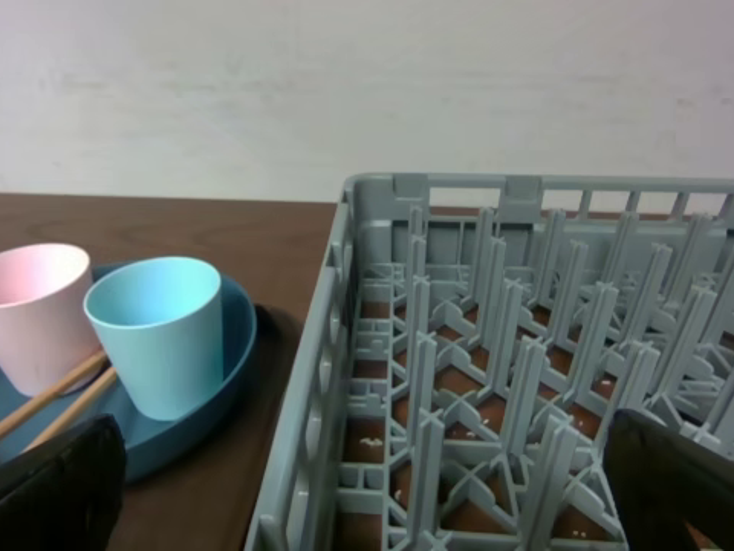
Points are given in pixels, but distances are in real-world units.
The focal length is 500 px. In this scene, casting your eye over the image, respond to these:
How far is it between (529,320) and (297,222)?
0.301m

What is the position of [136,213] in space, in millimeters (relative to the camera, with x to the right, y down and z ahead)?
(-278, -75, 590)

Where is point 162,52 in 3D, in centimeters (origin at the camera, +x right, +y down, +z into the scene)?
(-22.9, -24.9, 54.5)

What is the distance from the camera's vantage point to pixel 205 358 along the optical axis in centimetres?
28.9

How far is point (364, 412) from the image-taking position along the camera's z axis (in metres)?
0.313

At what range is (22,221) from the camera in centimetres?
57.4

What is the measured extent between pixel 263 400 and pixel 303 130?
0.353m

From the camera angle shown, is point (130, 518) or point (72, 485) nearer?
point (72, 485)

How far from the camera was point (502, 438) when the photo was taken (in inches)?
10.91

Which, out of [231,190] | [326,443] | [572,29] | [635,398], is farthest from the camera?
[231,190]

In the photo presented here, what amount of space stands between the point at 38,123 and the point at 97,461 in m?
0.659

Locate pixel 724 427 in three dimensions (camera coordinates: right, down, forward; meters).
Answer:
(0.187, 0.080, 0.264)

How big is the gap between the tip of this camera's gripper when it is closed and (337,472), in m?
0.182

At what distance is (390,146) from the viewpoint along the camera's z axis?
579 millimetres

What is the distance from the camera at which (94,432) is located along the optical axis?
0.089 metres

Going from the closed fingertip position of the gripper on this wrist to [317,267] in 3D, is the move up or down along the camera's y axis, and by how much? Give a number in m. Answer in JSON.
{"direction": "up", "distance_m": 0.043}

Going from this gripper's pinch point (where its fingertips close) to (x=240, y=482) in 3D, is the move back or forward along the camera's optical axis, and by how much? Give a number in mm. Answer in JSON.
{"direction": "forward", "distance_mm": 181}

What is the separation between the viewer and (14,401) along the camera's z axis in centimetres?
31.5

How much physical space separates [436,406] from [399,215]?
0.415 feet

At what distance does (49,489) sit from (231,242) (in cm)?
46.5

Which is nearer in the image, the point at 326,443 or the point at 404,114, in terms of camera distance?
the point at 326,443

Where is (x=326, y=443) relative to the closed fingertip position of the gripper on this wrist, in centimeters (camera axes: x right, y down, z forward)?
(-1.5, 3.9, 12.3)

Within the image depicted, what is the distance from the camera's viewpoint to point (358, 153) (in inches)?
23.09

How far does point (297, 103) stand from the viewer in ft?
1.844

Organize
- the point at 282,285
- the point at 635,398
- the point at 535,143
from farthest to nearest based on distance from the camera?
1. the point at 535,143
2. the point at 282,285
3. the point at 635,398

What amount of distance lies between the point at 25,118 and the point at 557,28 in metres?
0.626
